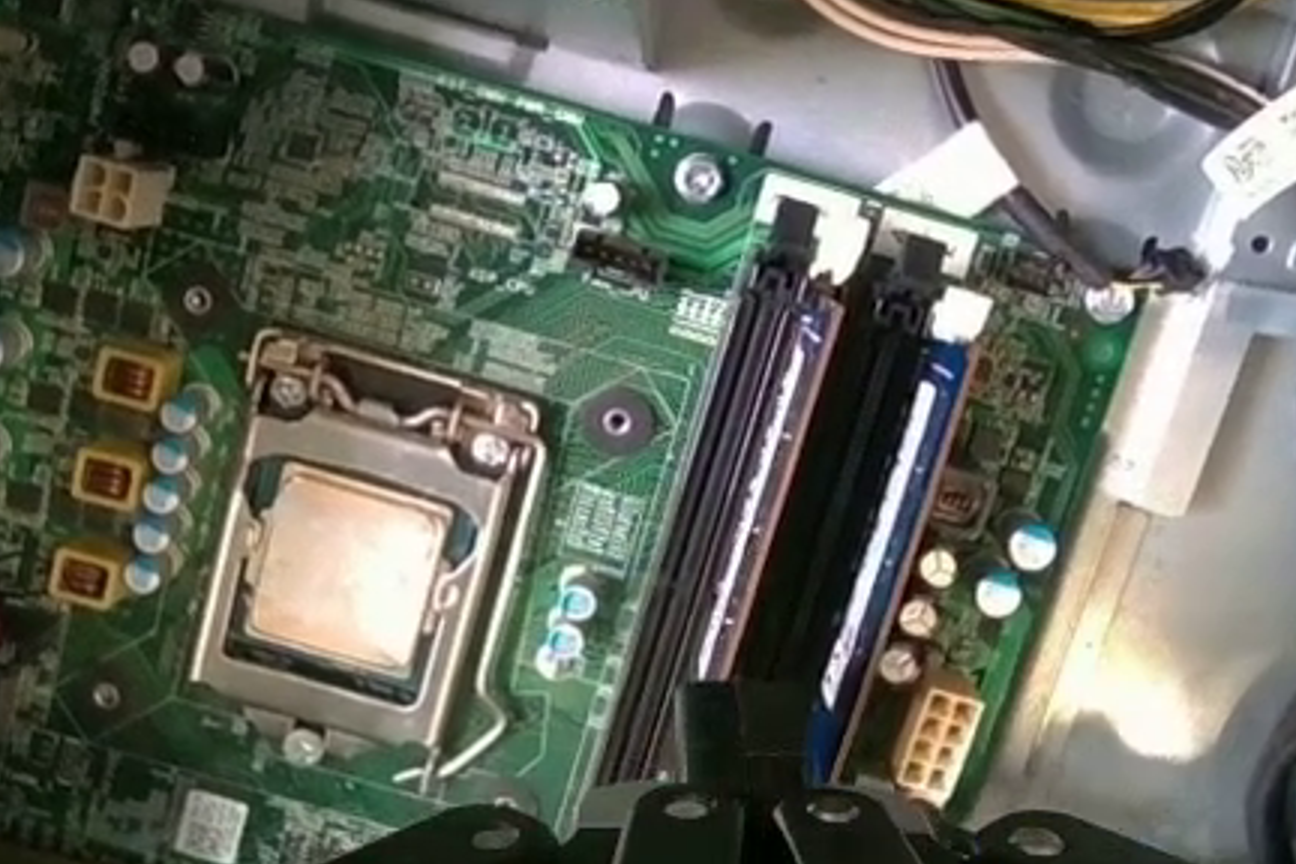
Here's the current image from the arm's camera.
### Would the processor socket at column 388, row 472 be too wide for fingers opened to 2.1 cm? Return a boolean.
true

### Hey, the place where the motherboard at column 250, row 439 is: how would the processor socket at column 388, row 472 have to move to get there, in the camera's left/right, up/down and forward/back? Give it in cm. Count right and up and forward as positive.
[-2.4, +0.6, +0.1]

